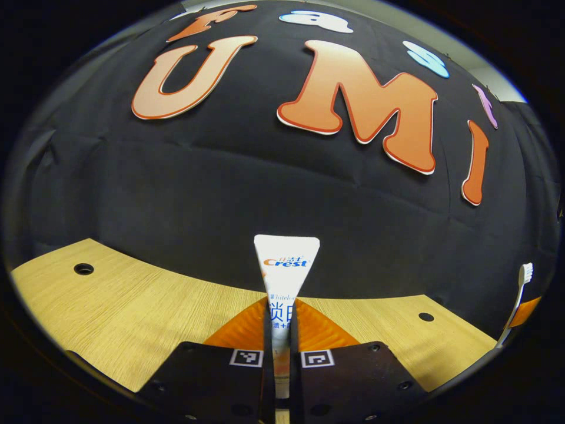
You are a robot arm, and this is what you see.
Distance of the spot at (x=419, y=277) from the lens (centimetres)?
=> It's about 46.0 cm away.
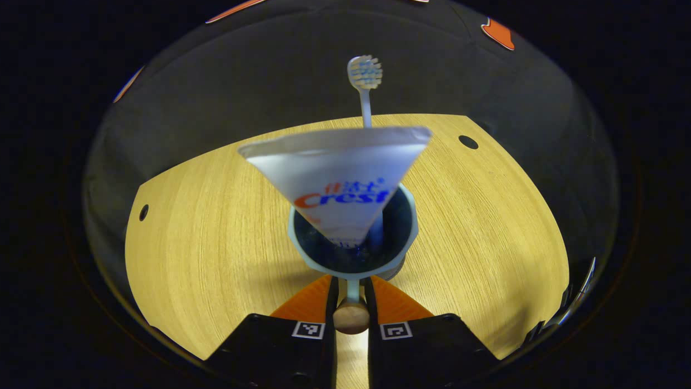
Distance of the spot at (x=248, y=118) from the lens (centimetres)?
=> It's about 28.6 cm away.
